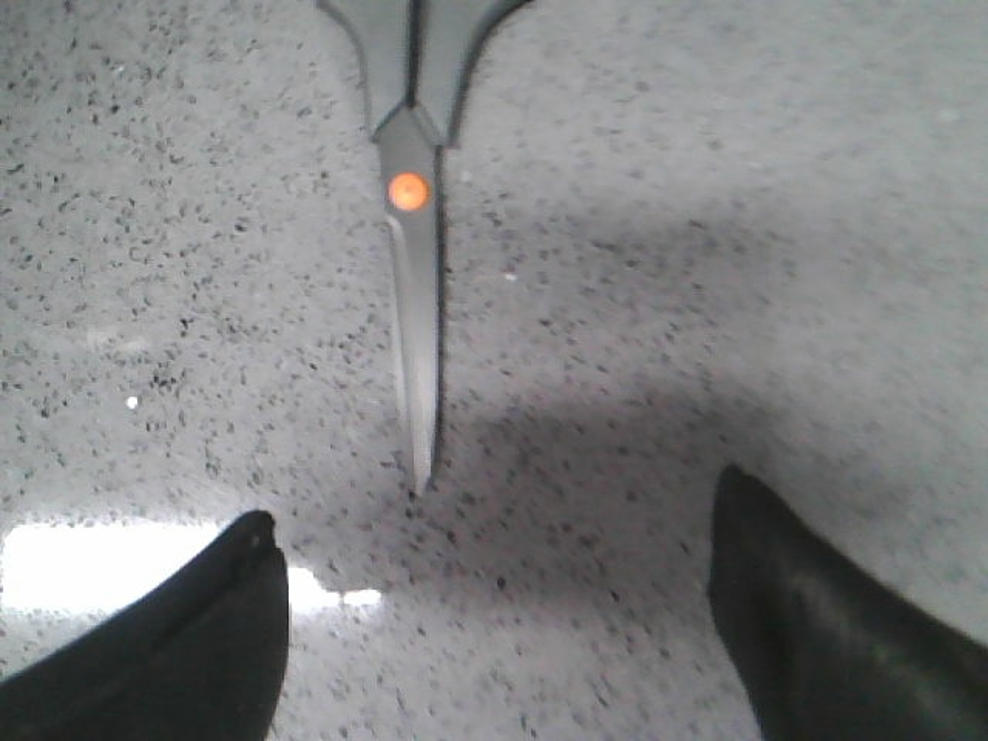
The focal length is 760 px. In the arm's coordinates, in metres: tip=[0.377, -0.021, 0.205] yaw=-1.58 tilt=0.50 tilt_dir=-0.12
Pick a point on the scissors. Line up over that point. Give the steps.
Scissors: pixel (417, 45)
Where the gripper would land: (486, 515)
Error right in the picture ~ -0.018 m
Error up in the picture ~ 0.130 m
Picture right, in the arm's axes = (cos(yaw), sin(yaw)) = (cos(-1.58), sin(-1.58)) = (-0.009, -1.000)
Picture up, in the arm's axes = (-sin(yaw), cos(yaw)) = (1.000, -0.009)
Move = error right * picture right + error up * picture up = -0.018 * (-0.009, -1.000) + 0.130 * (1.000, -0.009) = (0.130, 0.017) m
Goal = tip + move = (0.377, -0.021) + (0.130, 0.017) = (0.507, -0.004) m
Length of the move = sqrt(0.130**2 + 0.017**2) = 0.131 m
Lined up before moving (within 0.02 m)? 0.131 >= 0.02, so no
